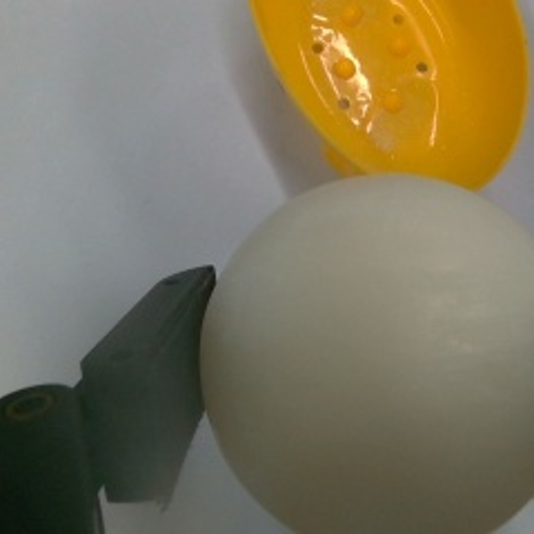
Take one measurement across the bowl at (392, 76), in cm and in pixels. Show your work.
True size ~ 7.2 cm
Edge pixels: (290, 94), (526, 94)
Apparent size = 526 - 290 = 236 px
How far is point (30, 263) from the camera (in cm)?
19.3
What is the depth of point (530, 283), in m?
0.078
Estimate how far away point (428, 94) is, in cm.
16.8
